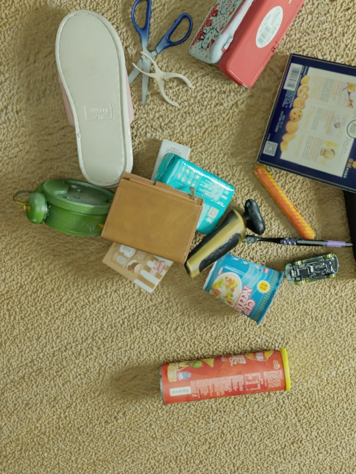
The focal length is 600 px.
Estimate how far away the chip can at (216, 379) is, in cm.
101.8
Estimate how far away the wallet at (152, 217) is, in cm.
89.6
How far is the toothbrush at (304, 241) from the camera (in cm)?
99.7
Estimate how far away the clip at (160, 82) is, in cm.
94.9
